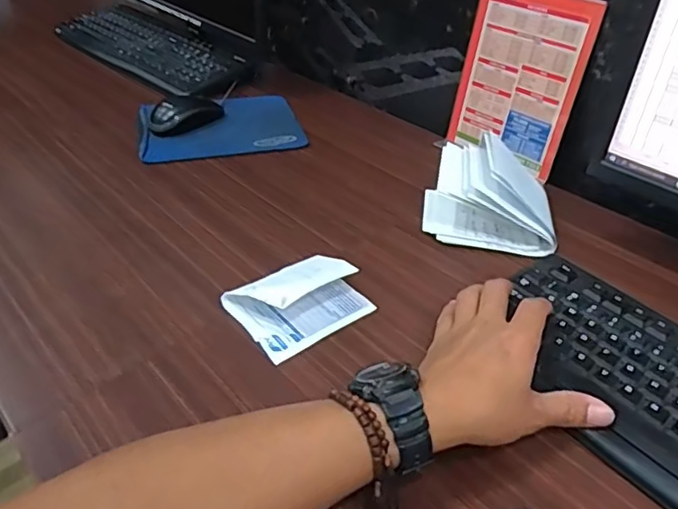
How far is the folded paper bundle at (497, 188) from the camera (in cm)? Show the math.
Opposite edges: (422, 216), (552, 215)
Actual size ~ 13.4 cm
Size in pixels = sqrt((552 - 422)**2 + (216 - 215)**2) = 130 px
Focal length ~ 570 px
Depth = focal length * actual size / size in pixels = 570 * 13.4 / 130 = 58.8 cm
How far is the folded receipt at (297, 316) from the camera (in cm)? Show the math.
Opposite edges: (243, 328), (358, 270)
Actual size ~ 11.0 cm
Size in pixels = sqrt((358 - 243)**2 + (328 - 270)**2) = 129 px
Depth = focal length * actual size / size in pixels = 570 * 11.0 / 129 = 48.6 cm
